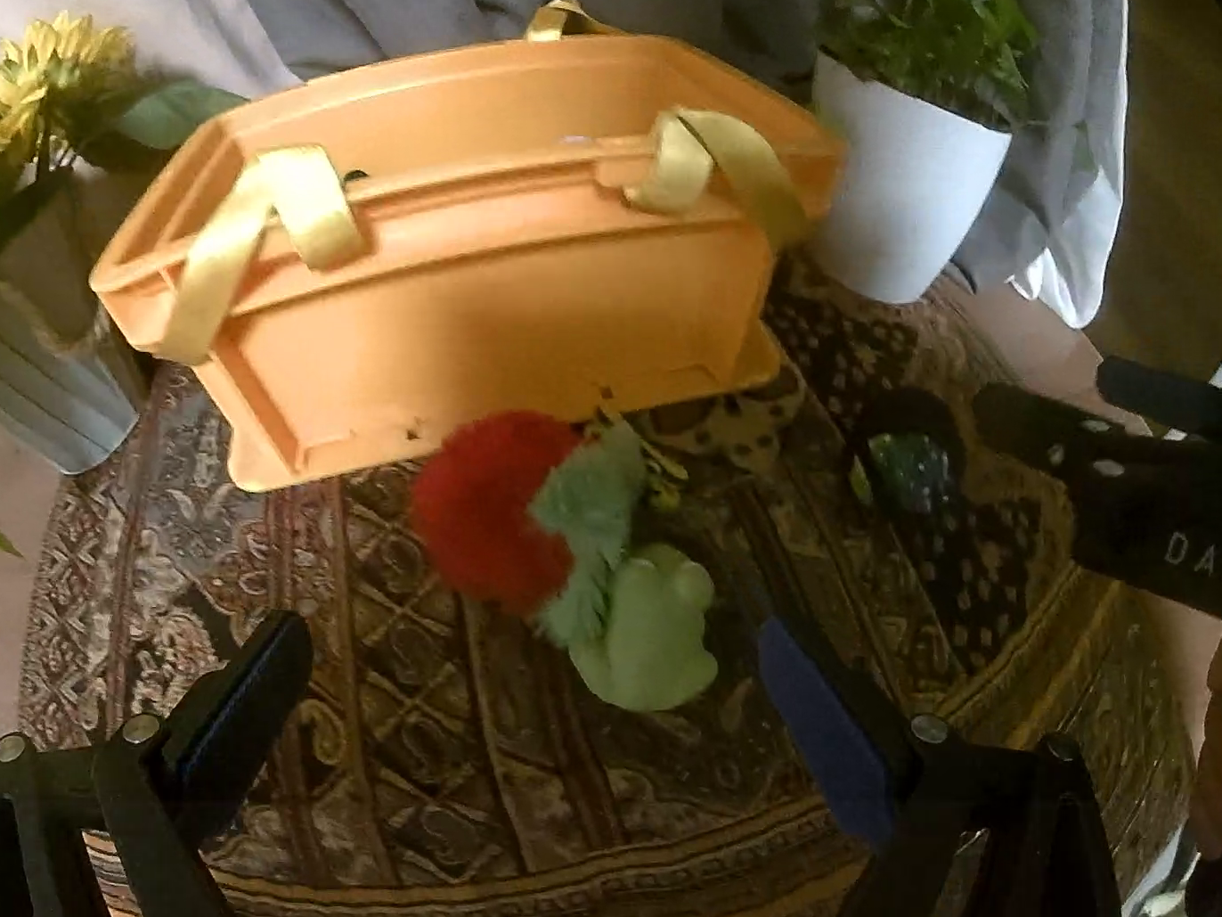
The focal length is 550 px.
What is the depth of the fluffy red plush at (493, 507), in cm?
20.6
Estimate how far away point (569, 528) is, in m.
0.17
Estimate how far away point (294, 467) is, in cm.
24.0
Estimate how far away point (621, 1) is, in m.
0.24
